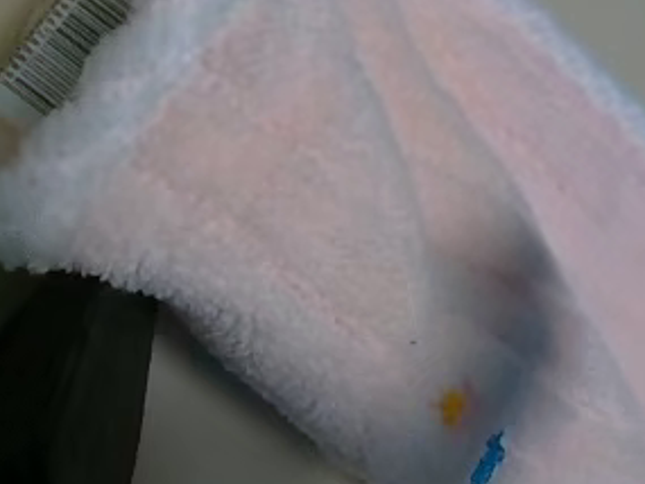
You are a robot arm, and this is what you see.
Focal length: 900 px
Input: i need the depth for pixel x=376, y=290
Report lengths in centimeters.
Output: 12.7 centimeters
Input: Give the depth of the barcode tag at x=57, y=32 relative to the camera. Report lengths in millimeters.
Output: 119 millimeters
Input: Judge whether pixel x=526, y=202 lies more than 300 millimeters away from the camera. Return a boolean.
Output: false
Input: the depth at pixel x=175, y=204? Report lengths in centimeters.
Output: 10.6 centimeters
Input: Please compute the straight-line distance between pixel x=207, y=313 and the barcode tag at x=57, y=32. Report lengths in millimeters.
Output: 43 millimeters
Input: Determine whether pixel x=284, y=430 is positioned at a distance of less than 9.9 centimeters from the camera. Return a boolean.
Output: false
